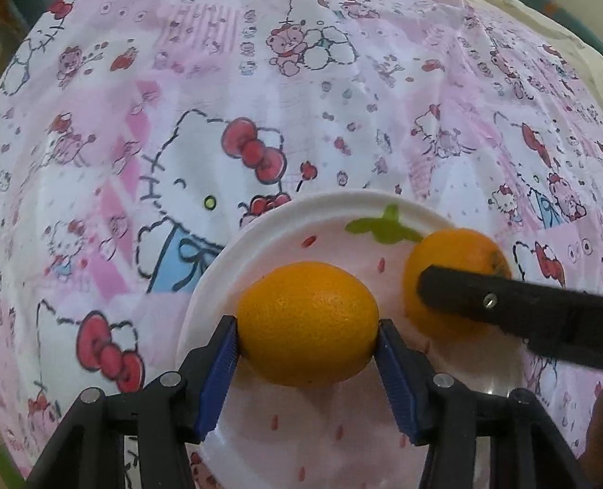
(1) Can you tell how far the spot at x=348, y=356 is from the camera (centimetres)?
Solution: 10.0
(2) Can you tell how far the spot at x=260, y=17 is from the camera (centimetres)?
Solution: 24.3
(3) Can you tell how far the spot at x=395, y=425 is from the camera (centimetres)?
Solution: 13.7
(4) Can you tell how far the spot at x=121, y=275 is from the camera (centimetres)?
Solution: 13.4
(5) Can you tell how far the spot at x=378, y=11 is from the camera (centimetres)?
Solution: 28.3
(6) Can you tell how far the spot at x=253, y=445 is from the camera (centimetres)?
Solution: 11.8
(7) So how far away from us is the spot at x=85, y=243 in this picture (centimetres)?
Solution: 13.1
